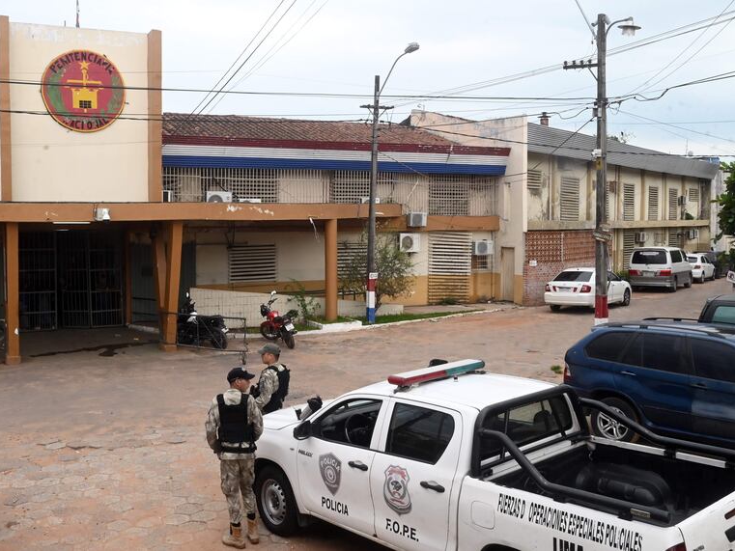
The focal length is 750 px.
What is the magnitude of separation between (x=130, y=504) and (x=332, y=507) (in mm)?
2642

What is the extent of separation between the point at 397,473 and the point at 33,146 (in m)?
13.8

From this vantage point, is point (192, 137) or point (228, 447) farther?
point (192, 137)

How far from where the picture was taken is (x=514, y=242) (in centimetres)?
2587

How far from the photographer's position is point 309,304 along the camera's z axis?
21345 millimetres

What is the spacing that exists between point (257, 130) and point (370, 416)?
18.8 meters

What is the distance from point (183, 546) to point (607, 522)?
3844mm

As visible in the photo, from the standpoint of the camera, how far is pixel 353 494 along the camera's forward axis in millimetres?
5891

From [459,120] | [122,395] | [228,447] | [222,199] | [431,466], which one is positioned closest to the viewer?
[431,466]

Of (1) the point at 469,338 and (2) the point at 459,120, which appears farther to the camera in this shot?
(2) the point at 459,120

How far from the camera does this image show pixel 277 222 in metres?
22.3

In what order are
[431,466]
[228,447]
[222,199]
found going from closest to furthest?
[431,466], [228,447], [222,199]

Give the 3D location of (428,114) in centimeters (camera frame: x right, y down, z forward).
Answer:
(238, -632, 2947)

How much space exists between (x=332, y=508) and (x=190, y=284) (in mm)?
16225

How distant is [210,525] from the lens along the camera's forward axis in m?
7.07

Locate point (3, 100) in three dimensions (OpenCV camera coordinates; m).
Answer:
(-7.65, -3.67, 15.81)

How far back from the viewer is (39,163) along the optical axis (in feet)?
53.9

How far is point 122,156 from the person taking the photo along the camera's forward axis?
677 inches

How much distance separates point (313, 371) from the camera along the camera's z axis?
14930mm

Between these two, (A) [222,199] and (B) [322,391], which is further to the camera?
(A) [222,199]

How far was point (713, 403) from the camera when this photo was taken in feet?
27.6

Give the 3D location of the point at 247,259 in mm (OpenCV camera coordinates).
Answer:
(-3561, -489, 22362)

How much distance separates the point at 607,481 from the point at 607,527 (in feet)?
3.80
